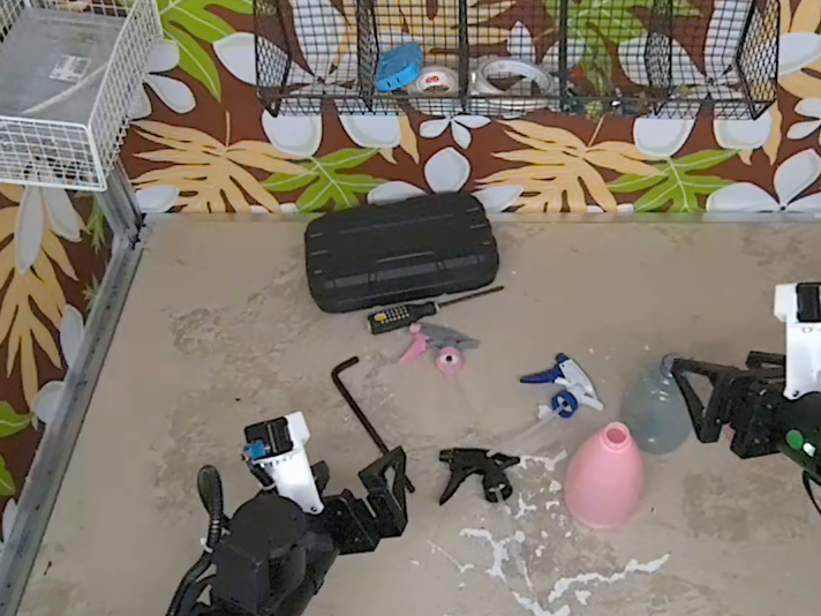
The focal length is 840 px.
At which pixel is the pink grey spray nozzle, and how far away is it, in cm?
(449, 346), 106.8 cm
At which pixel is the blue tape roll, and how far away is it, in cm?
(399, 68), 96.9 cm
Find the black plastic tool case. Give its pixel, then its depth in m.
(412, 248), 1.114 m
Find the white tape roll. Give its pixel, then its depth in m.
(514, 74), 1.006 m
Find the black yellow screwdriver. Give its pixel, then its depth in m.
(399, 316), 1.097 m
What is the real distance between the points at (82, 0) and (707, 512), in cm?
91.1
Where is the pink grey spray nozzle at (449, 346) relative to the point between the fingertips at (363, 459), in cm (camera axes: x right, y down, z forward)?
7.5, -10.1, 22.4
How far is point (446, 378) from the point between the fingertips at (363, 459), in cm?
22.5
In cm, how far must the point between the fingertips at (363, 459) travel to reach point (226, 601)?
22.7
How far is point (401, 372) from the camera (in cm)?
105.8
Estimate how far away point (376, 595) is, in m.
0.907
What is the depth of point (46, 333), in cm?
105.9
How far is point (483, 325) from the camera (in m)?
1.134
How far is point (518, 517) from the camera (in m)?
0.942
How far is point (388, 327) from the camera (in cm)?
109.4
